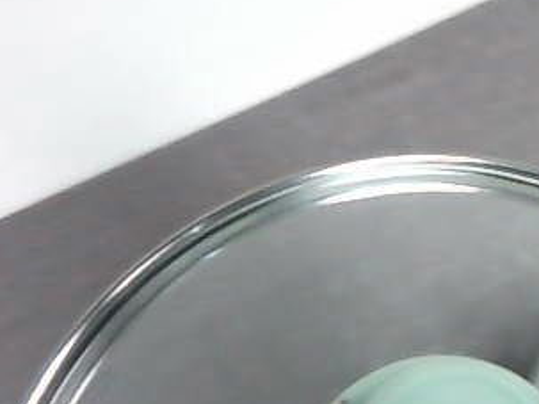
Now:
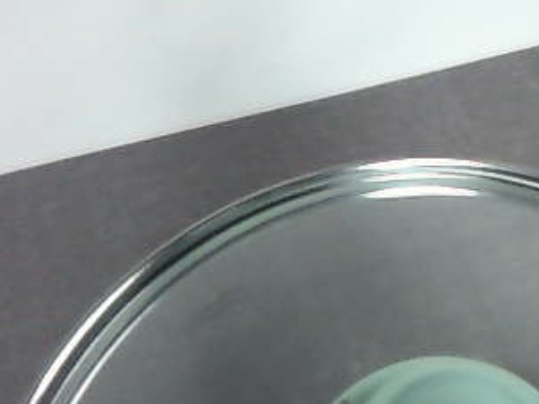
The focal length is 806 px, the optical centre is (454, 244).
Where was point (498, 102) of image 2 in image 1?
[268, 149]
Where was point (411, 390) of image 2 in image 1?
moved
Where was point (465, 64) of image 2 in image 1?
[229, 117]
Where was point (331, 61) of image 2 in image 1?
[74, 145]
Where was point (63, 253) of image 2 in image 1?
out of view
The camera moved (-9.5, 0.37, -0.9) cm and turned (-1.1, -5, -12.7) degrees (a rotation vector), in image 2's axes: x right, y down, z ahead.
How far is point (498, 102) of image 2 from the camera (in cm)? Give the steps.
In image 1: (268, 149)
Lens distortion: small
With the camera's turn undone = (268, 149) rotated by (1.1, 5, 12.7) degrees = (366, 104)
Parallax in x = 366 - 498 = -132 px
Pixels from centre = 366 - 454 = -88 px
Depth = (focal length * move right - pixels from centre * move ahead) / parallax = (806 * (-9.5) - (-88) * (-0.9)) / (-132) = (-7657 - 79.2) / (-132) = -7736.2 / (-132) = 58.6 cm
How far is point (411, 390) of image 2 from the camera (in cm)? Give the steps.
In image 1: it moved, so can't triangulate
Estimated depth ~ 11.1 cm
